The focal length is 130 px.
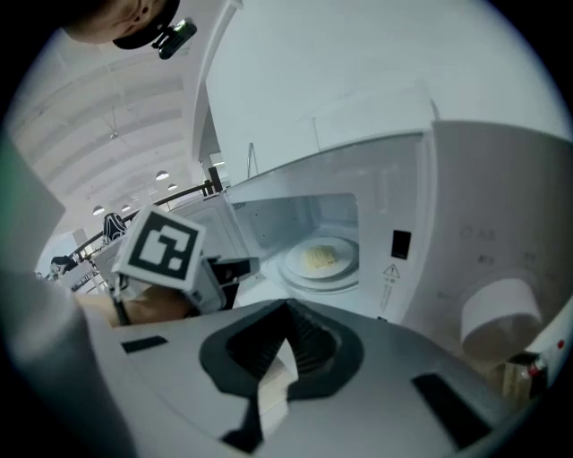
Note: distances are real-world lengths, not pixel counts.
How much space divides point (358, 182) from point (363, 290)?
107 mm

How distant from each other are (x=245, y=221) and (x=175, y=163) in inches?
246.40

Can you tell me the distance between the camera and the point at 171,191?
4.841 metres

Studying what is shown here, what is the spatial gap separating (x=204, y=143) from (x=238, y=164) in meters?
2.972

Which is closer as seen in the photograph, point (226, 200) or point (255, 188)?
point (255, 188)

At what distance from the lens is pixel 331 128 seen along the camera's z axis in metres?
0.350

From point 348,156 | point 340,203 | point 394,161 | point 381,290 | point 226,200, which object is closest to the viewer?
point 394,161

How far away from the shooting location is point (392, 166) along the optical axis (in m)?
0.066

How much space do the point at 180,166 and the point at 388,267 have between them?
651.2cm

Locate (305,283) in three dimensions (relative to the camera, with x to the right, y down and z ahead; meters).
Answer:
(0.038, 0.118, 0.286)

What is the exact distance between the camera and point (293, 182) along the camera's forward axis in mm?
137

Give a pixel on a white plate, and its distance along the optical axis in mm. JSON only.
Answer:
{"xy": [321, 260], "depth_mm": 310}

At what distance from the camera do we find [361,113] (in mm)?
267

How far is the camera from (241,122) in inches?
29.90

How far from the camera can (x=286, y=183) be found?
0.146m

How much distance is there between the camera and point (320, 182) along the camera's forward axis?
113mm

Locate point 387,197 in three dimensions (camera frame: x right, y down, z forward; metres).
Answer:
(0.066, -0.022, 0.077)

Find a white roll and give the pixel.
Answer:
(499, 313)

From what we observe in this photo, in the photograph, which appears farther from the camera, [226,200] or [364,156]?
[226,200]
